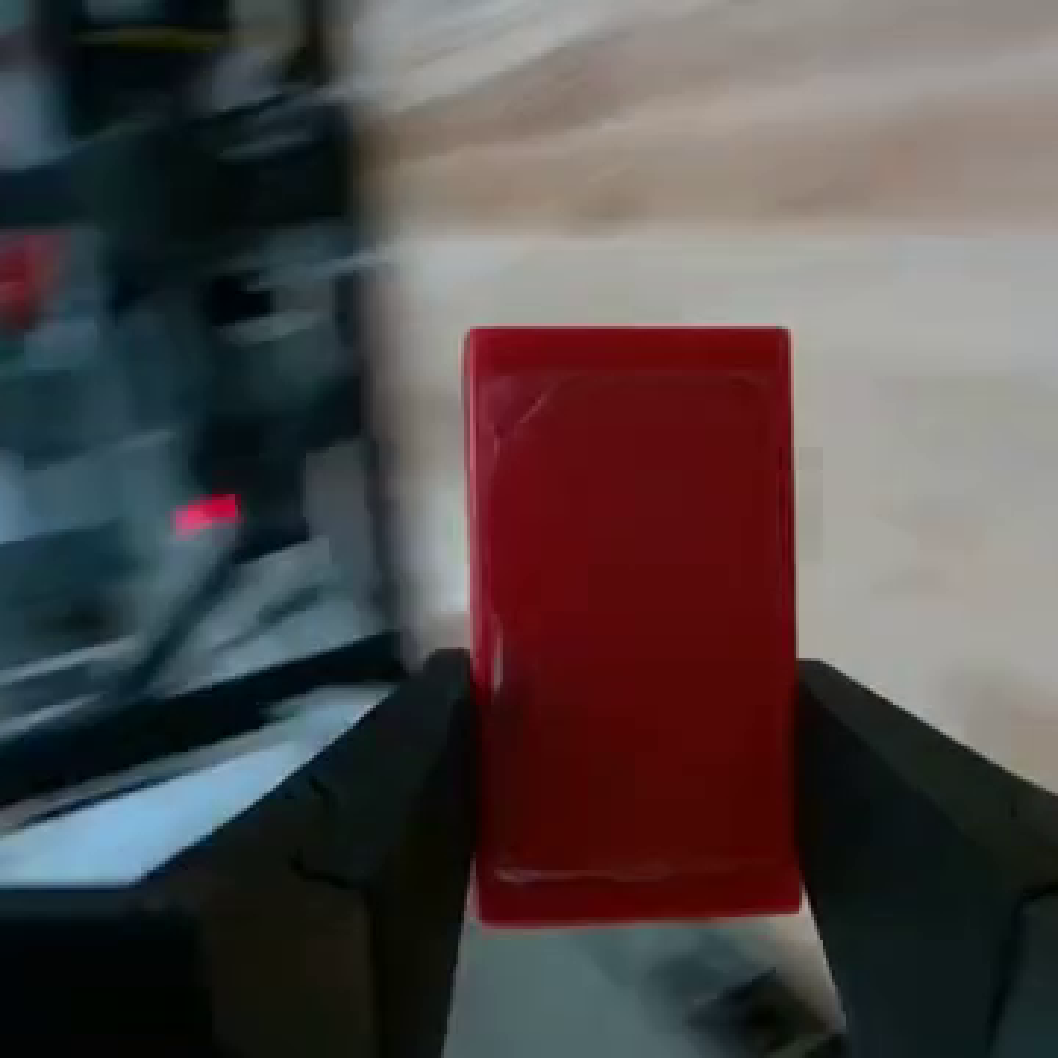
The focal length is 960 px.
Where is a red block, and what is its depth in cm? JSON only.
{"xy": [630, 421], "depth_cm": 10.0}
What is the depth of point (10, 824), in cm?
64.4
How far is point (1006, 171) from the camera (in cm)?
27.0
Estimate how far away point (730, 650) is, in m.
0.099
